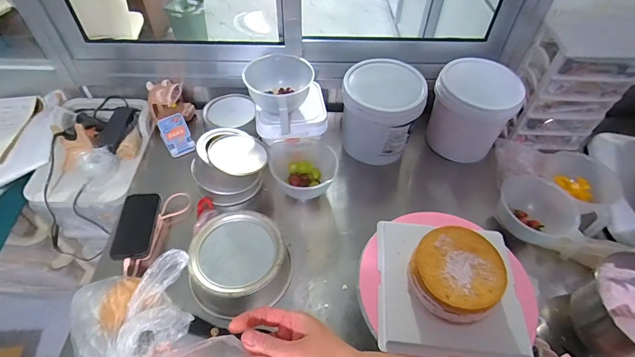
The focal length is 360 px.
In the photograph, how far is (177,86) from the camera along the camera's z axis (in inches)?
38.12

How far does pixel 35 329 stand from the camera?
4.464 ft

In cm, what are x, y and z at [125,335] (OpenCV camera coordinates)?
(-31.2, 25.5, 58.7)

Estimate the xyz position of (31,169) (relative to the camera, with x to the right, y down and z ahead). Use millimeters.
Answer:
(-719, -24, 906)

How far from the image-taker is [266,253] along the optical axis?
69.4 cm

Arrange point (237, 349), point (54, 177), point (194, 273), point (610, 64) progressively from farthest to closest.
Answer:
point (54, 177) > point (610, 64) > point (194, 273) > point (237, 349)

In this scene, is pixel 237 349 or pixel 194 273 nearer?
pixel 237 349

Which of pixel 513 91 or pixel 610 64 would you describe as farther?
pixel 513 91

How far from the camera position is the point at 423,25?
222.1cm

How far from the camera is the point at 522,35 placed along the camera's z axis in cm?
92.2

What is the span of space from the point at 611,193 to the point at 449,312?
610 millimetres

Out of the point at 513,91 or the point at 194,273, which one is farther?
the point at 513,91

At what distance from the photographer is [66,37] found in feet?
2.971

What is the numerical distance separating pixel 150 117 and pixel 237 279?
564 mm

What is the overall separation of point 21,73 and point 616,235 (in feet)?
5.339

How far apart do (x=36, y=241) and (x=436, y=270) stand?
1041 millimetres

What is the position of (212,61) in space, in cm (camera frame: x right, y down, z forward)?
(-30.9, -34.5, 106.6)

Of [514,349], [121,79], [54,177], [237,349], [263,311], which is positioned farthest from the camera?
[121,79]

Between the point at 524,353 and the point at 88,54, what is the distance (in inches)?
45.99

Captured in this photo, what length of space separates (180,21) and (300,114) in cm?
199.4

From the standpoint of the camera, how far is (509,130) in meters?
0.990

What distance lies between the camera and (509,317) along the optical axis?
22.20 inches

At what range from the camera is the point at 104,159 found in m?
0.862
